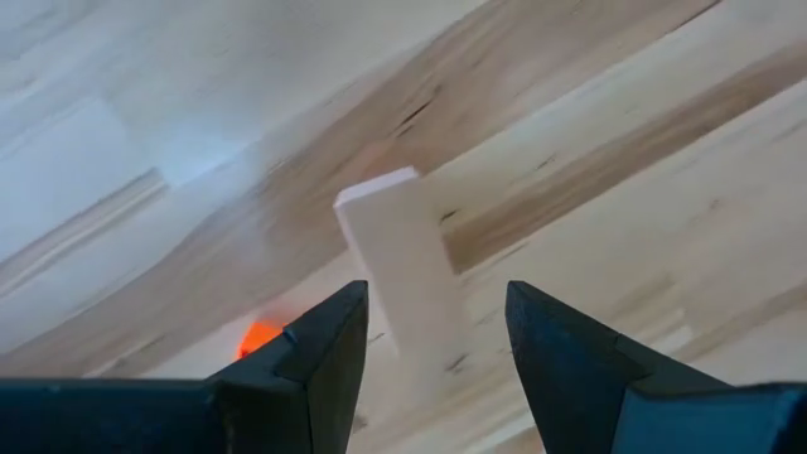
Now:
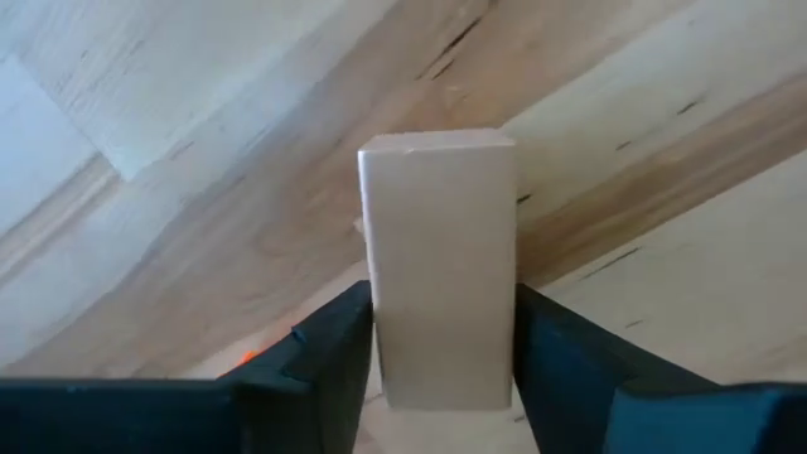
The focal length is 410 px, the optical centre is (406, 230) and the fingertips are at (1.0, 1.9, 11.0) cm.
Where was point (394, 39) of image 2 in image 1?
[374, 111]
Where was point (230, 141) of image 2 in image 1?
[257, 166]
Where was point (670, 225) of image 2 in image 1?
[541, 231]
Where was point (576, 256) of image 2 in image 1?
[486, 250]
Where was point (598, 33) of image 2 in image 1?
[498, 115]
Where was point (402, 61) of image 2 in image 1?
[379, 124]
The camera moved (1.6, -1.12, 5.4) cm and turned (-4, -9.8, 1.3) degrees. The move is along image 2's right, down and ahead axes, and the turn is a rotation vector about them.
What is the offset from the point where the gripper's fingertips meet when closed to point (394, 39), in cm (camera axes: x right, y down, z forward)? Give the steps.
Same point in image 1: (374, 111)
Lens distortion: small
Without the rotation = (374, 111) rotated by (4, 9.8, -1.3) degrees = (441, 79)
Shift in x = 441 - 394 = 47 px
Pixels from centre = 441 - 406 = 35 px
Depth = (focal length * move right - pixels from centre * move ahead) / shift = (410 * 1.6 - 35 * 5.4) / 47 = (656 - 189) / 47 = 467 / 47 = 9.9 cm
Right of the camera = (x - centre x) * depth / focal length = (394 - 406) * 9.9 / 410 = -0.3 cm
Down from the camera = (y - centre y) * depth / focal length = (39 - 230) * 9.9 / 410 = -4.6 cm
From the fingertips = (right, down, depth) - fingertips = (-0.3, -4.6, 9.9) - (1.0, 1.9, 11.0) = (-1.3, -6.5, -1.1) cm
Between the fingers? no
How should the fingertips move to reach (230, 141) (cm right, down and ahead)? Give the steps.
Same point in image 1: (257, 166)
Lens distortion: small
Without the rotation = (257, 166) rotated by (4, 9.8, -1.3) degrees = (329, 142)
Shift in x = 329 - 230 = 99 px
Pixels from centre = 329 - 406 = -77 px
Depth = (focal length * move right - pixels from centre * move ahead) / shift = (410 * 1.6 - (-77) * 5.4) / 99 = (656 - (-415.8)) / 99 = 1071.8 / 99 = 10.8 cm
Right of the camera = (x - centre x) * depth / focal length = (230 - 406) * 10.8 / 410 = -4.6 cm
Down from the camera = (y - centre y) * depth / focal length = (141 - 230) * 10.8 / 410 = -2.3 cm
From the fingertips = (right, down, depth) - fingertips = (-4.6, -2.3, 10.8) - (1.0, 1.9, 11.0) = (-5.6, -4.2, -0.2) cm
Between the fingers? no
